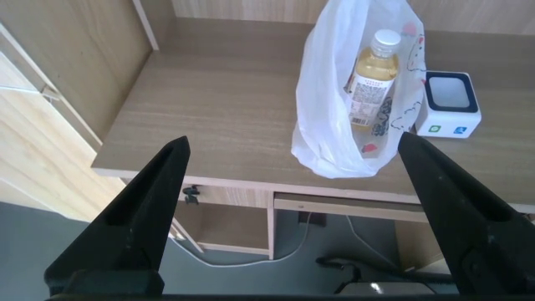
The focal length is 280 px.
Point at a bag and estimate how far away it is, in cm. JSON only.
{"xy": [337, 157], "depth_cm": 36.1}
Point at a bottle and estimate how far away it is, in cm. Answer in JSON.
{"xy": [374, 74], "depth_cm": 40.4}
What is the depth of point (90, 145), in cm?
51.8
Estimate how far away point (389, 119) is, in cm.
41.9
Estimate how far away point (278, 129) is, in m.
0.502
